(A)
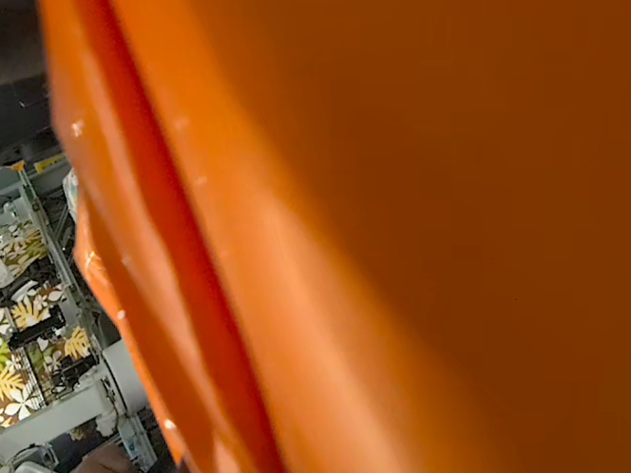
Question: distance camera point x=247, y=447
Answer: about 7.4 centimetres

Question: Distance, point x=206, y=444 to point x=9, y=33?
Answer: about 6.0 centimetres

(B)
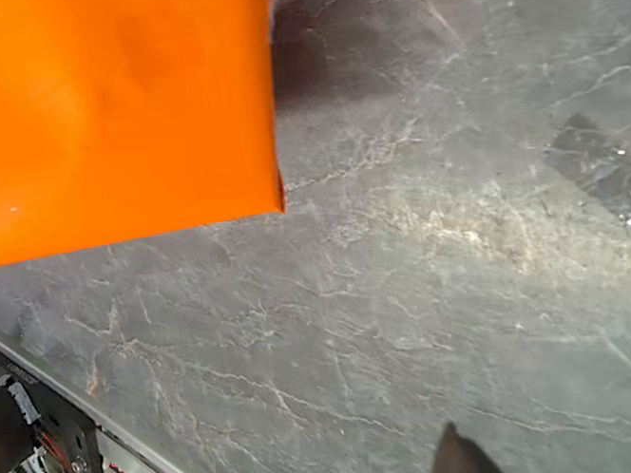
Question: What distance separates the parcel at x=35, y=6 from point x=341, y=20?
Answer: about 10.9 centimetres

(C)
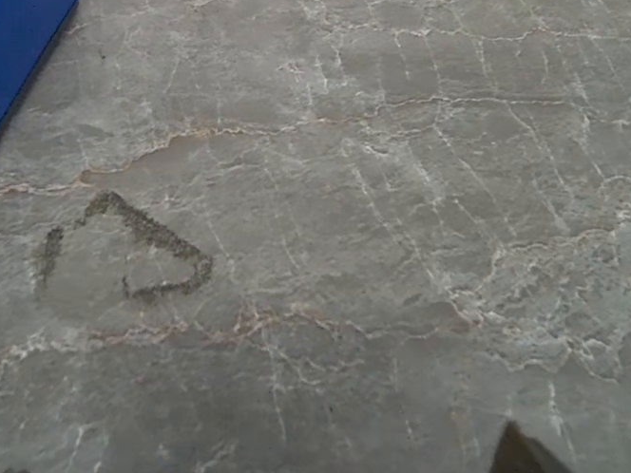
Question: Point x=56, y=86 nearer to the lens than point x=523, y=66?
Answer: yes

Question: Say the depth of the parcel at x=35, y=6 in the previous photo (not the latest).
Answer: about 16.2 centimetres

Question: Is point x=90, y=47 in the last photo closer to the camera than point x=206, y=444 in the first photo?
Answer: no

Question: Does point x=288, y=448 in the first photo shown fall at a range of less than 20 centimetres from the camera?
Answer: yes

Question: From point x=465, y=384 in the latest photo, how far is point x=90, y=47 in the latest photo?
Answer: about 15.4 centimetres

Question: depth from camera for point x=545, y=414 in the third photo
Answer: about 18.7 centimetres

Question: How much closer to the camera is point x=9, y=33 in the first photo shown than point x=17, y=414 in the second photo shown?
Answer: 43.9 centimetres

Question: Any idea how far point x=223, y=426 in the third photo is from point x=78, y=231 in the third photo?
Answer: about 6.5 centimetres

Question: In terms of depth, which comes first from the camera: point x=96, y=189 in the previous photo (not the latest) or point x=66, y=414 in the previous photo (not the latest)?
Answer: point x=96, y=189 in the previous photo (not the latest)

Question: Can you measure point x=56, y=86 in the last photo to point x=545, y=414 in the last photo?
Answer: about 16.9 centimetres

